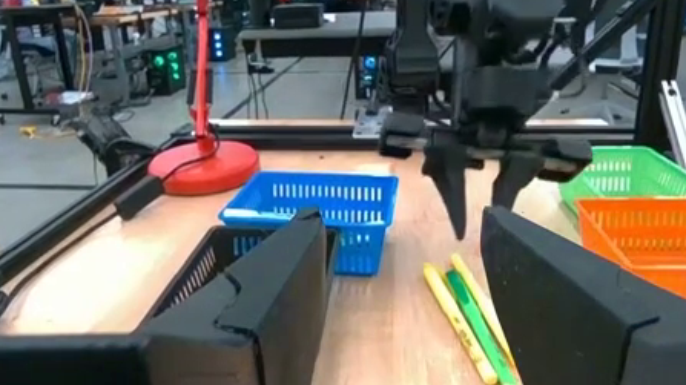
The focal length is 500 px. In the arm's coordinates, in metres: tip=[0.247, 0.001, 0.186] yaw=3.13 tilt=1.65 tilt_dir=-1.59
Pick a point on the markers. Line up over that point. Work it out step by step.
Markers: pixel (471, 316)
Where the gripper would land: below the picture
Error right in the picture ≈ 0.073 m
Error up in the picture ≈ 0.224 m
Picture right, in the arm's axes = (cos(yaw), sin(yaw)) = (cos(3.13), sin(3.13)) = (-1.000, 0.012)
Picture up, in the arm's axes = (-sin(yaw), cos(yaw)) = (-0.012, -1.000)
Move = error right · picture right + error up · picture up = 0.073 · (-1.000, 0.012) + 0.224 · (-0.012, -1.000) = (-0.076, -0.223) m
Goal = tip + move = (0.247, 0.001) + (-0.076, -0.223) = (0.171, -0.222) m
Length of the move = √((-0.076)² + (-0.223)²) = 0.236 m
Lined up already (within 0.02 m)? 0.236 ≥ 0.02, so no
